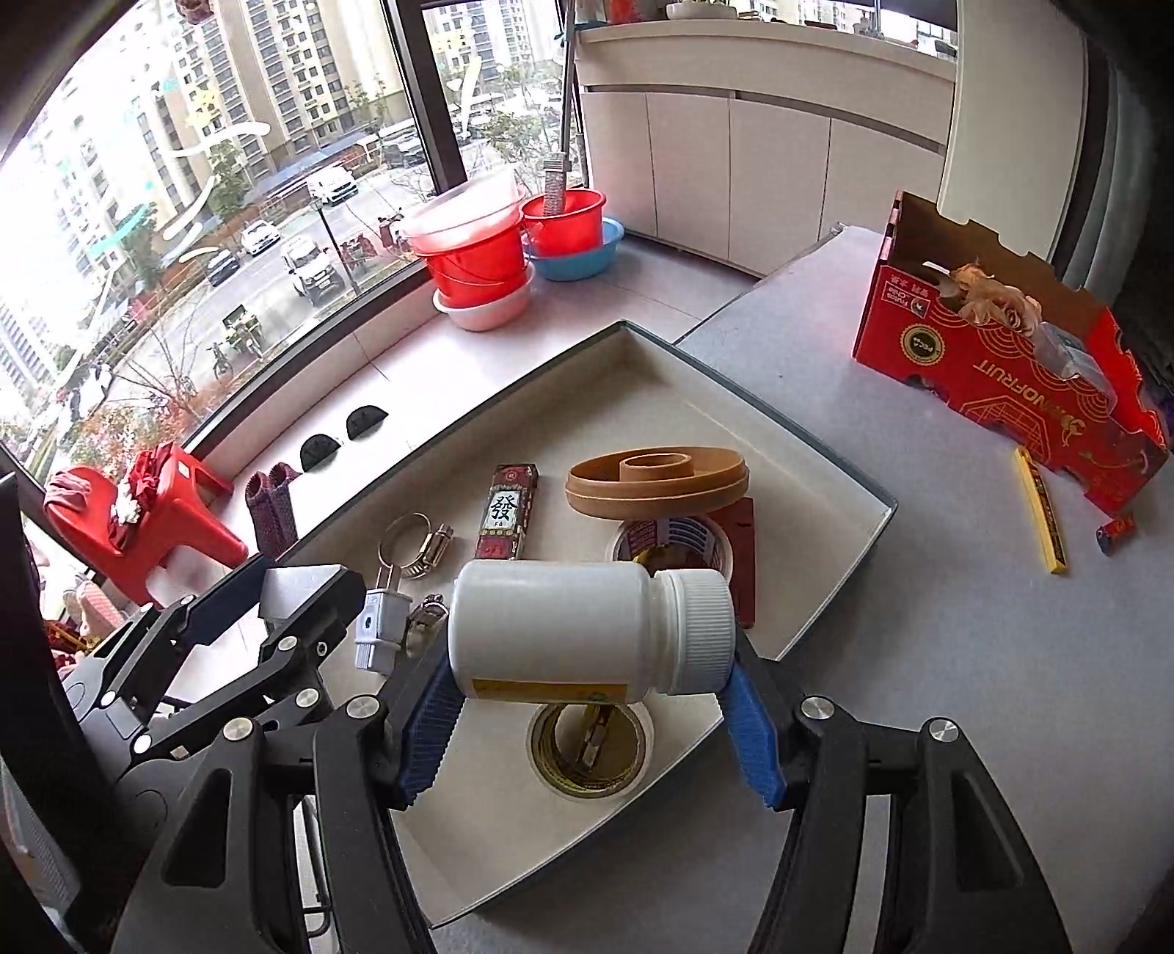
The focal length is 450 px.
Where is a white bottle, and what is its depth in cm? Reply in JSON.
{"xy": [536, 630], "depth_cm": 9.2}
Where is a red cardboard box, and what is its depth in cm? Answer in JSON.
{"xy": [963, 379], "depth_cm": 23.4}
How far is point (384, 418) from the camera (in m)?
0.845
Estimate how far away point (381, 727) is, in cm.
6.9
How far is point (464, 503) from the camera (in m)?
0.256
